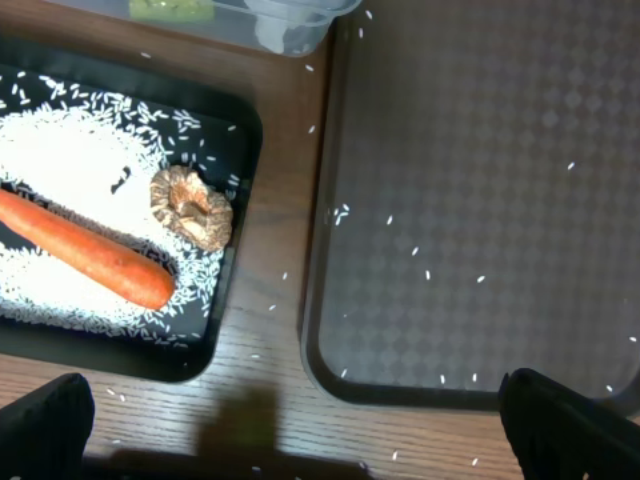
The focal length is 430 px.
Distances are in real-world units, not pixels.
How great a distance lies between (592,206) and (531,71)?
0.116 metres

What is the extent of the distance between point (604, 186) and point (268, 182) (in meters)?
0.264

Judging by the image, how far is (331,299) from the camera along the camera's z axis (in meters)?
0.319

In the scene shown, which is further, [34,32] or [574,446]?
[34,32]

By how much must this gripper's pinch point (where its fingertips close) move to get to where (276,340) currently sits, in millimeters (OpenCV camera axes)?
(-26, 40, 221)

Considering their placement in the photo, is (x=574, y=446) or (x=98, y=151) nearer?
(x=574, y=446)

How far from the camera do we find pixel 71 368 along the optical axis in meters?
0.275

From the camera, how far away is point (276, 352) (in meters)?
0.317

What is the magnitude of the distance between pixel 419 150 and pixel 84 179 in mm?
238

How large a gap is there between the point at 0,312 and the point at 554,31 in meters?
0.452

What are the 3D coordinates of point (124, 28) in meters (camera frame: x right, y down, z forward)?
(-0.134, -0.145, 0.288)

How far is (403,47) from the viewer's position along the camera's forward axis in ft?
1.047

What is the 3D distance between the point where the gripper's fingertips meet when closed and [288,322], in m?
0.225

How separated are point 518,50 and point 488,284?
180 mm

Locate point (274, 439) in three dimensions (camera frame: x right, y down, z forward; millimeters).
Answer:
(-35, 148, 320)

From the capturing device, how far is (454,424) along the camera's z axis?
343mm

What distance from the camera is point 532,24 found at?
0.335 metres

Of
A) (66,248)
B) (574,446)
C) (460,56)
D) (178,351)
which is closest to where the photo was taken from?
(574,446)

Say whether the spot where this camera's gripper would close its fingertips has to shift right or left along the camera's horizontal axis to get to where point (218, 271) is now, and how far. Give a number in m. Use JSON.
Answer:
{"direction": "left", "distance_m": 0.067}

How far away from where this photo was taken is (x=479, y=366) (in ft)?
1.118

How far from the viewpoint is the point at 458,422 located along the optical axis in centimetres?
34.4

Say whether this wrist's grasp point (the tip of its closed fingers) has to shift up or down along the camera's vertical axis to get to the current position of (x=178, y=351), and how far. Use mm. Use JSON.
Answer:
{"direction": "down", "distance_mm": 45}

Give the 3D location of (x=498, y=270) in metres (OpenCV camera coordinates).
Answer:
(0.136, 0.023, 0.339)

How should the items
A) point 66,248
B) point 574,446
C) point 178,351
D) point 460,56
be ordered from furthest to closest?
point 460,56 → point 178,351 → point 66,248 → point 574,446

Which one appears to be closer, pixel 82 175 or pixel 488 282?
pixel 82 175

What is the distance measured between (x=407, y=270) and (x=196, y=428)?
0.194m

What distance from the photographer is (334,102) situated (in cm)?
31.2
